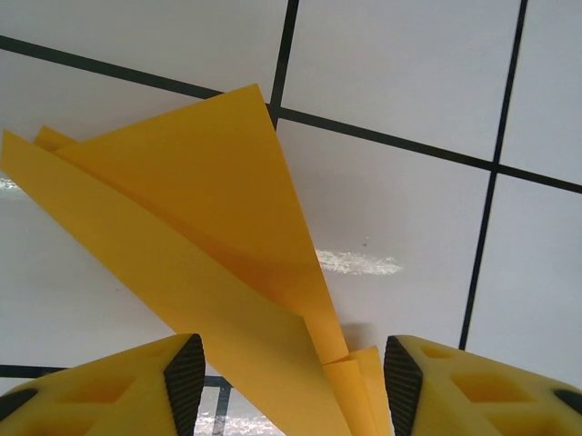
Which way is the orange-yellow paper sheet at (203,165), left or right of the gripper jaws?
left
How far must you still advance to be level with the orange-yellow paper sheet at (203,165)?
About 0.05 m along the axis.
